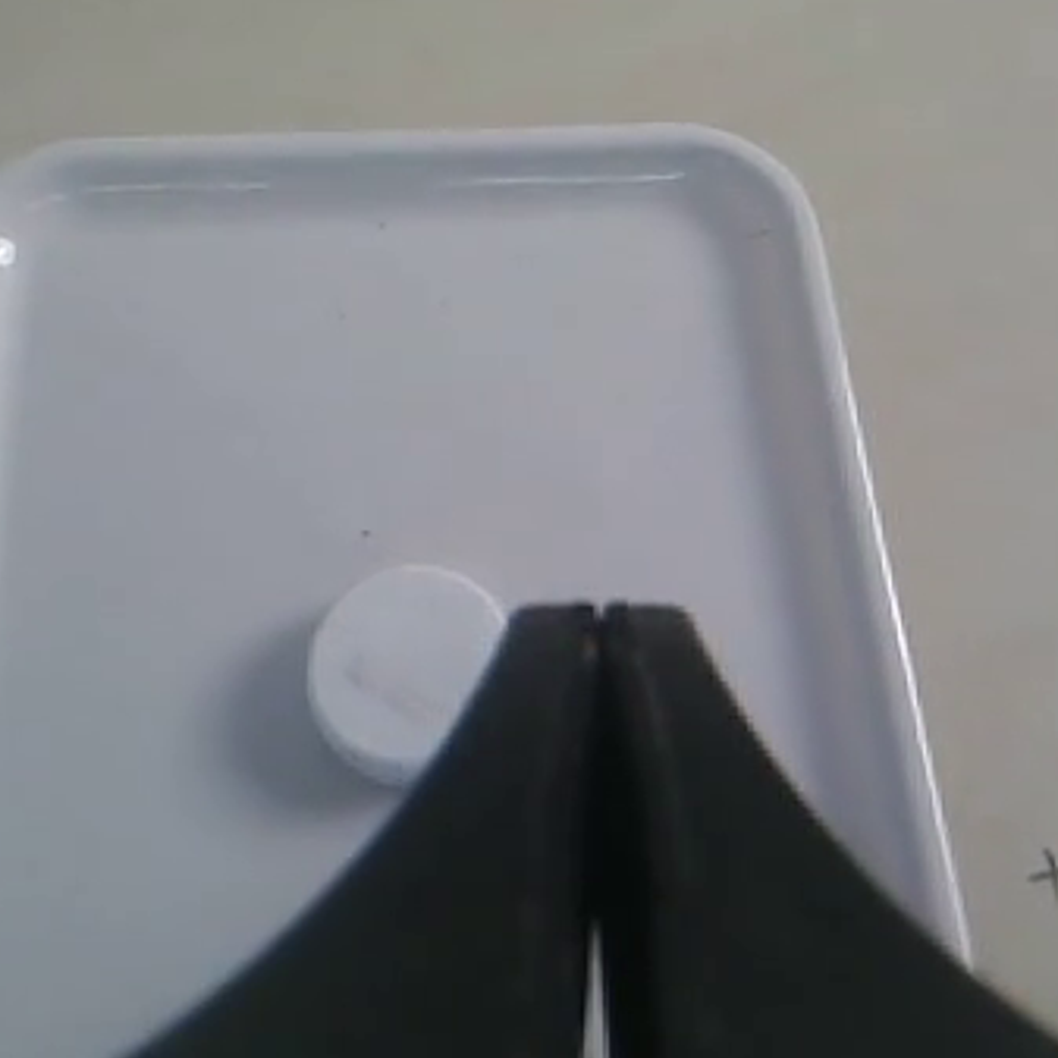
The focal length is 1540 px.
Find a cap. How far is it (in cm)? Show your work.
Position in the image: (381, 670)
Edge pixels: (334, 752), (455, 572)
Span in the image = √((455 - 334)² + (752 - 572)²) = 217 px
Actual span ≈ 4.2 cm
Distance = focal length · actual span / span in the image = 1540 · 4.2 / 217 = 29.8 cm
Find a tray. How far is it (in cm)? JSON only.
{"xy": [227, 346], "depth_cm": 35.7}
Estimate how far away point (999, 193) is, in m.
0.371
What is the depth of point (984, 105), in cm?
38.7
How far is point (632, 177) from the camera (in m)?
0.390
